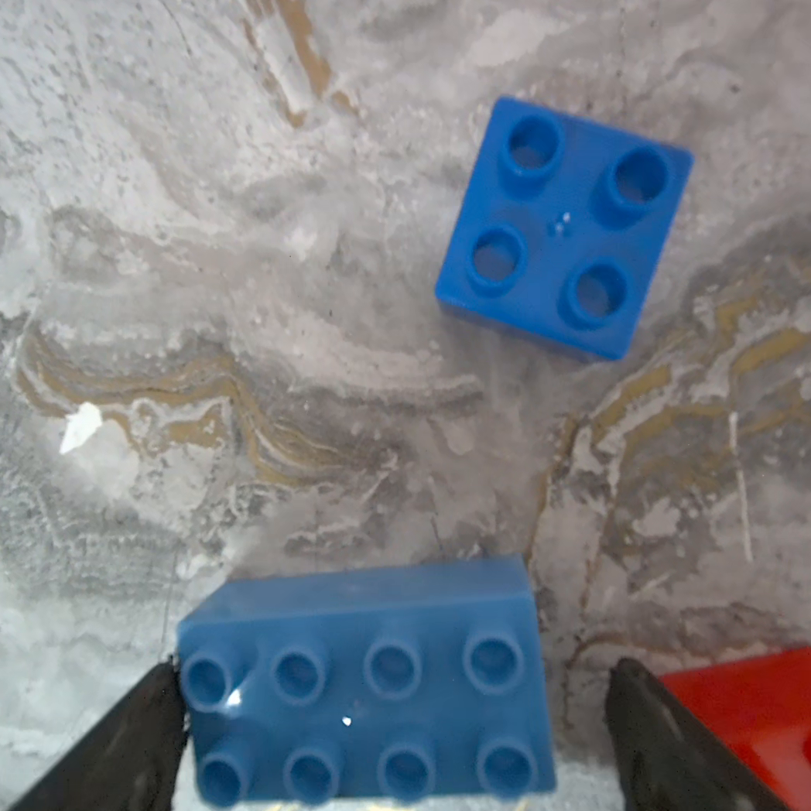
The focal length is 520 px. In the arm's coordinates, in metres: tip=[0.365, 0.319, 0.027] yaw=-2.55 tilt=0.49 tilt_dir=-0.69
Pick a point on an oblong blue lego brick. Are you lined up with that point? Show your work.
Oblong blue lego brick: pixel (426, 614)
Going straight down, the gripper lands at: (402, 694)
Offset right in the picture ≈ 0.005 m
Offset up in the picture ≈ 0.018 m
Picture right, in the arm's axes = (cos(yaw), sin(yaw)) = (cos(-2.55), sin(-2.55)) = (-0.830, -0.558)
Picture up, in the arm's axes = (-sin(yaw), cos(yaw)) = (0.558, -0.830)
Move = offset right × picture right + offset up × picture up = 0.005 × (-0.830, -0.558) + 0.018 × (0.558, -0.830) = (0.006, -0.018) m
New position = tip + move = (0.365, 0.319) + (0.006, -0.018) = (0.371, 0.301) m
Length of the move = √(0.006² + (-0.018)²) = 0.019 m
Lined up (within 0.02 m)? 0.019 < 0.02, so yes
